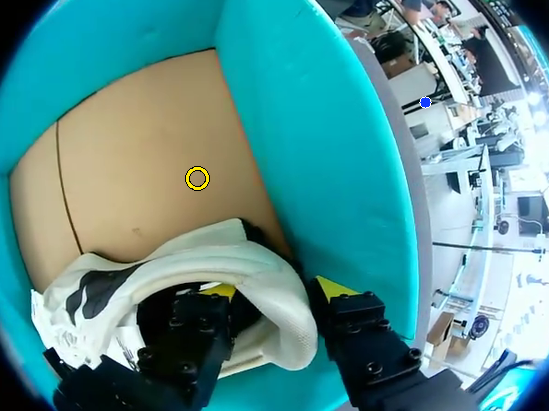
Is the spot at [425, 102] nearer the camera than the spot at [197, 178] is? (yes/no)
No
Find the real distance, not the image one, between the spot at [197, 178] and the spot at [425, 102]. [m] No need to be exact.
About 1.88 m
